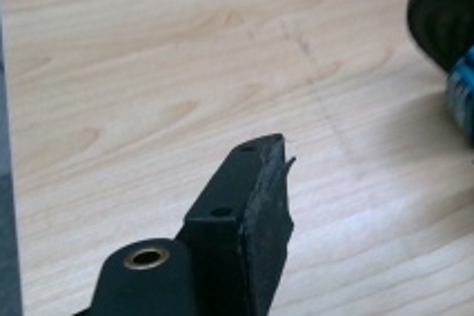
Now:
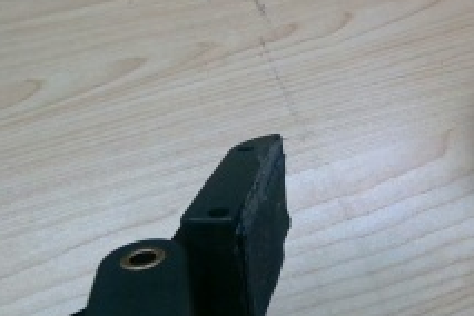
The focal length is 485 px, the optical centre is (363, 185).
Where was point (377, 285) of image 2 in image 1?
out of view
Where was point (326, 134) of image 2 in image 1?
[381, 172]
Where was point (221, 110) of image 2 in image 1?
hidden
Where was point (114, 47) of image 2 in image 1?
[166, 92]
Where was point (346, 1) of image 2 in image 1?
[386, 36]
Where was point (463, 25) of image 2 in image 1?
out of view
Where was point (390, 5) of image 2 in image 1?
hidden
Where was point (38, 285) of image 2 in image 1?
out of view
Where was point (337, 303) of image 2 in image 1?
out of view
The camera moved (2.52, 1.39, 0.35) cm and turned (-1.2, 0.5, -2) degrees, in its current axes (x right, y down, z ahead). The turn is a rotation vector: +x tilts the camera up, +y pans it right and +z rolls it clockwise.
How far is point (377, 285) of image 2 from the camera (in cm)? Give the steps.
Same point in image 1: out of view, so can't triangulate
Estimated depth ≈ 19.9 cm
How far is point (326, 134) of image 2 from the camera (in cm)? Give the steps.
Same point in image 1: (381, 172)
Lens distortion: small
Without the rotation = (381, 172) rotated by (1.2, -0.5, 2) degrees = (377, 162)
Parallax in x = 377 - 326 = 51 px
Pixels from centre = 377 - 363 = 14 px
Depth = (focal length · move right - pixels from centre · move ahead) / parallax = (485 · 2.52 - 14 · 0.35) / 51 = (1222.2 - 4.9) / 51 = 1217.3 / 51 = 23.9 cm
